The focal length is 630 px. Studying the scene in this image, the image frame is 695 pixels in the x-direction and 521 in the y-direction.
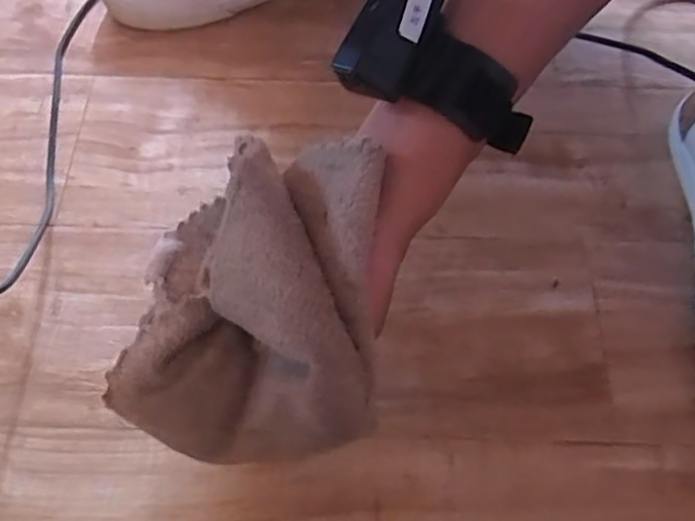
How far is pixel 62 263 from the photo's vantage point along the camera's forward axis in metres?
0.457

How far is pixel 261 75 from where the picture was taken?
546mm

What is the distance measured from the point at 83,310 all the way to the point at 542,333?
324 millimetres

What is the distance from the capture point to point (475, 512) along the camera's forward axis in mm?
384

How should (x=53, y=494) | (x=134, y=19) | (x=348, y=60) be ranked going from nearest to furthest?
1. (x=348, y=60)
2. (x=53, y=494)
3. (x=134, y=19)

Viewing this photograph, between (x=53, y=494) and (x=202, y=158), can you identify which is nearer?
(x=53, y=494)

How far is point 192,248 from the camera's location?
367 mm

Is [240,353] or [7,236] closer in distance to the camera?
[240,353]

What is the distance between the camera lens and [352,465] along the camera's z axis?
1.322 ft

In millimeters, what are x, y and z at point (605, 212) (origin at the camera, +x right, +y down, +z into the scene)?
(195, -36, 479)

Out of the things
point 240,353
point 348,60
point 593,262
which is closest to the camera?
point 348,60

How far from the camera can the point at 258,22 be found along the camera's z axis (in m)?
0.582

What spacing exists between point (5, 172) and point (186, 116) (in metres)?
0.146

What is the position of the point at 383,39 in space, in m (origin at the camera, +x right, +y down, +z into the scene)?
(0.017, -0.103, 0.297)

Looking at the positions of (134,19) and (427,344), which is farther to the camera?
(134,19)

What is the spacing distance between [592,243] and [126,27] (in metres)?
0.433

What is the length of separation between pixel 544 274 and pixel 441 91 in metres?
0.195

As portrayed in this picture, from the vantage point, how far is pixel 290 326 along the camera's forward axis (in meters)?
0.283

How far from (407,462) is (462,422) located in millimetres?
44

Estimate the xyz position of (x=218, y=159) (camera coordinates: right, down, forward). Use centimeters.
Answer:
(-10.3, -8.1, 50.5)

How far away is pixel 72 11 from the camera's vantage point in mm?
569

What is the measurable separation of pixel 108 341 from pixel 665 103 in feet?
1.547

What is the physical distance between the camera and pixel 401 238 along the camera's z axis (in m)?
0.325
